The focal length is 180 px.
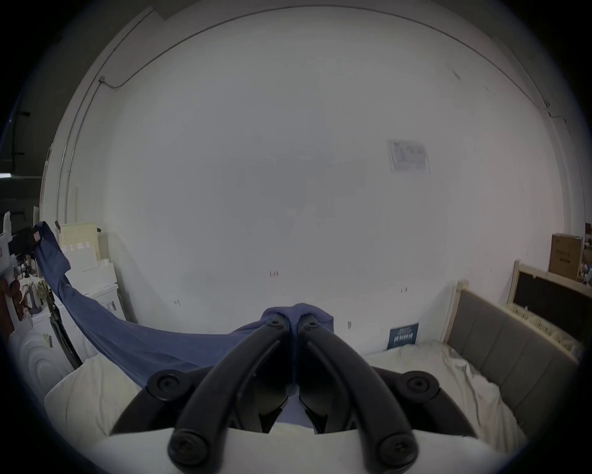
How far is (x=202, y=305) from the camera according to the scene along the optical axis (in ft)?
2.705

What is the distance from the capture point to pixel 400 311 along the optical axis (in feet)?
2.340

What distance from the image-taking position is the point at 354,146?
0.680 metres

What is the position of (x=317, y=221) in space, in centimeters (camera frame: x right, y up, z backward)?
(9.1, 6.8, -72.6)

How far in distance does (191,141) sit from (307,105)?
25.34 inches

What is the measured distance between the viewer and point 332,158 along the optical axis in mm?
696

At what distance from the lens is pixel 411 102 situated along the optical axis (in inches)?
24.15

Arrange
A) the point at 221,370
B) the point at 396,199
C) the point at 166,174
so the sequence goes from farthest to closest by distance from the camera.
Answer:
the point at 166,174 > the point at 396,199 > the point at 221,370

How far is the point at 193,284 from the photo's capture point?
2.698ft

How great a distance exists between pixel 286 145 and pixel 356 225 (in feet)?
1.540

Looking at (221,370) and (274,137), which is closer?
(221,370)

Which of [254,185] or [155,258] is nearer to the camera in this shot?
[254,185]

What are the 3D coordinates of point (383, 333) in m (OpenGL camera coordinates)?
(0.442, -0.488, -0.730)

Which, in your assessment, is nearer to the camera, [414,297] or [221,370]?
[221,370]

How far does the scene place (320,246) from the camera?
0.733 meters

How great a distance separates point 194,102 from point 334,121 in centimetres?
85.3

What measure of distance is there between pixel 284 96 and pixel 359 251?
828 mm

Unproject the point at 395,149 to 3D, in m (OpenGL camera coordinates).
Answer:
(0.458, 0.404, -0.657)

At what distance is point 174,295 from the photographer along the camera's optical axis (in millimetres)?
848

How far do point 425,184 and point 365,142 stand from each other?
0.342 meters

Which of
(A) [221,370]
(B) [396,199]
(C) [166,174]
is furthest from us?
(C) [166,174]

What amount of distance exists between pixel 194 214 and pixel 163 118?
78.3 centimetres

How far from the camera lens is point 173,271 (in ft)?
2.739
